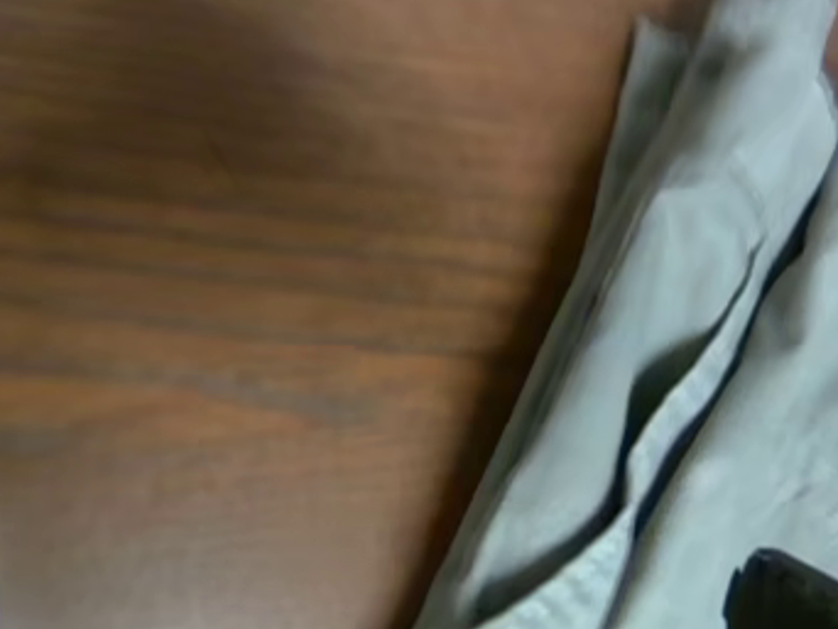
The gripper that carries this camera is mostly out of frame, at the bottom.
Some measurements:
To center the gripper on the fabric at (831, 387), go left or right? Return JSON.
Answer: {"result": "right"}
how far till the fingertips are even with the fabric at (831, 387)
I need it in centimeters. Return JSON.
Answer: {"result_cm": 16.5}
